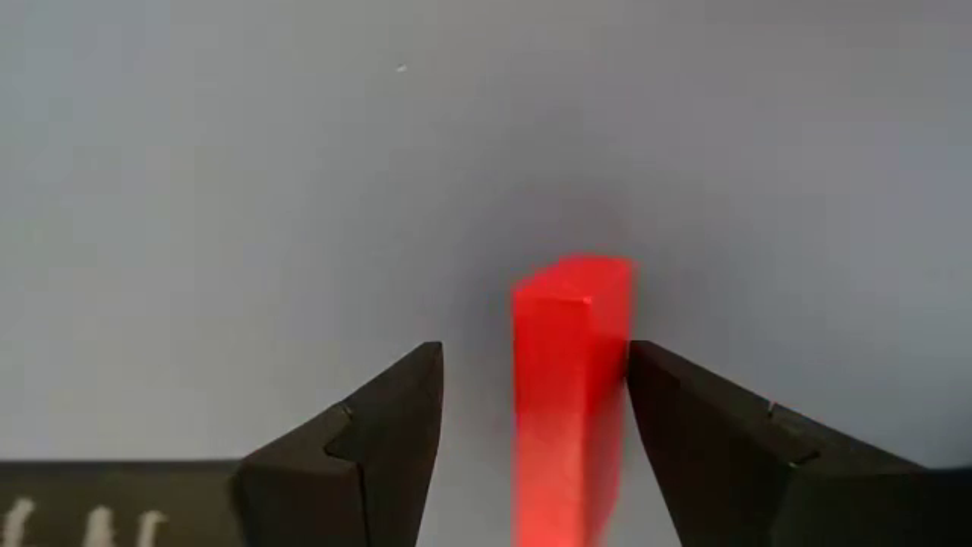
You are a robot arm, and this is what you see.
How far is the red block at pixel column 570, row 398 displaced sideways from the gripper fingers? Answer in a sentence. I need to move sideways to line up with the red block at pixel column 570, row 398, and the move is 0.5 cm to the right.
